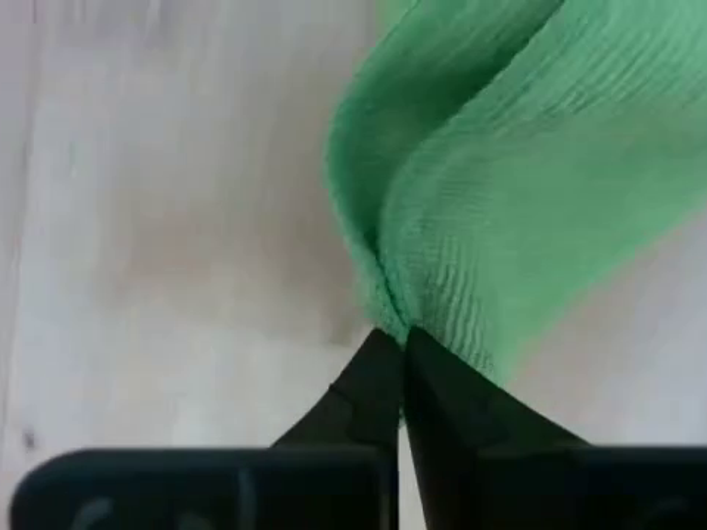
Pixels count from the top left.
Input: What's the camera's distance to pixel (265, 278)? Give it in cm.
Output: 12.4 centimeters
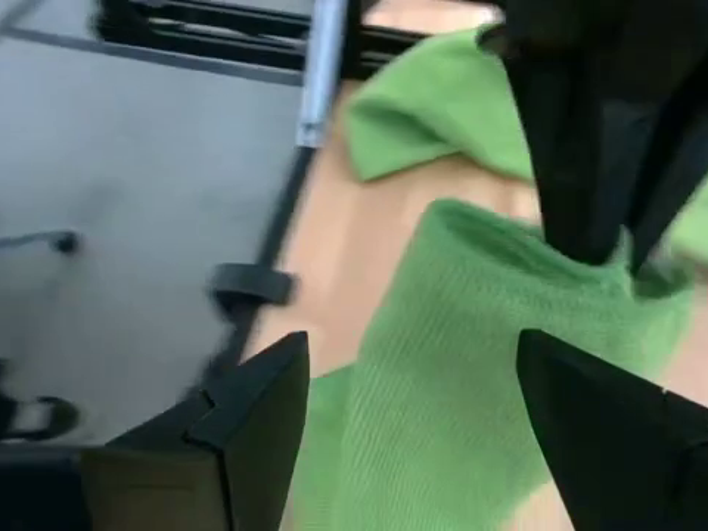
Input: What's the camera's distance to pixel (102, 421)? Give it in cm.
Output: 106.4 centimeters
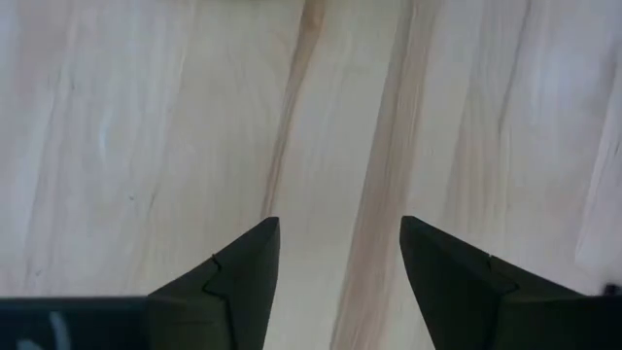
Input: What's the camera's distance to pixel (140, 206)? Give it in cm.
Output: 13.4 centimeters
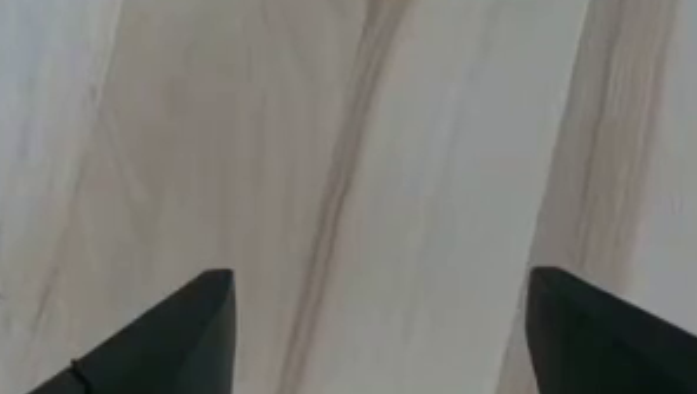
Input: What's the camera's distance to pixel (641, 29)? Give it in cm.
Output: 16.4 centimeters
